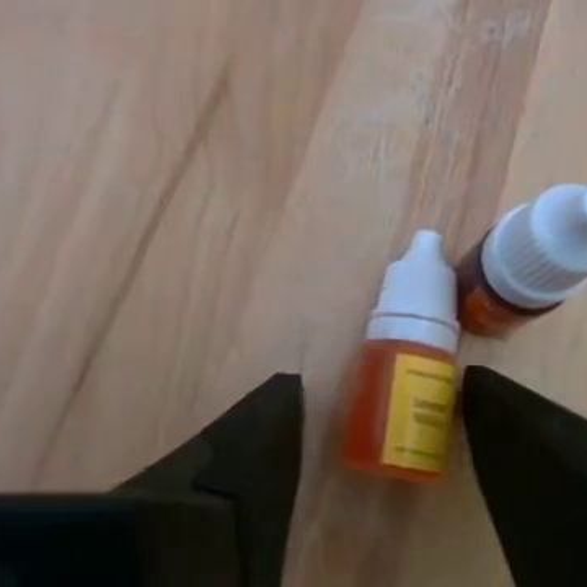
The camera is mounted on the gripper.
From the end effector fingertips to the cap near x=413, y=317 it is 0.7 inches.
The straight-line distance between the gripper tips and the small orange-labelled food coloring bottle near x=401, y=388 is 0.6 inches.
